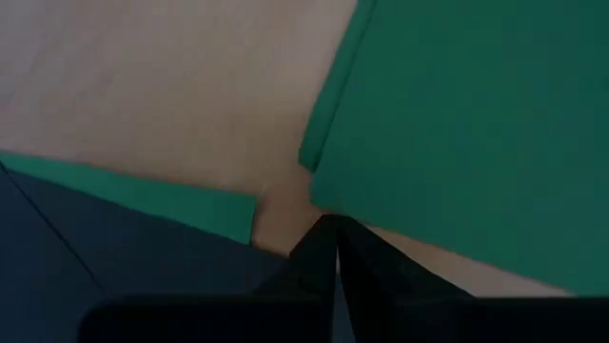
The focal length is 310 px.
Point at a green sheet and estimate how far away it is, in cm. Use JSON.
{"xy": [214, 210], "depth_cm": 10.8}
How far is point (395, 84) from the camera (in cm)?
10.8
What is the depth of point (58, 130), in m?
0.102
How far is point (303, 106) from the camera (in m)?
0.108
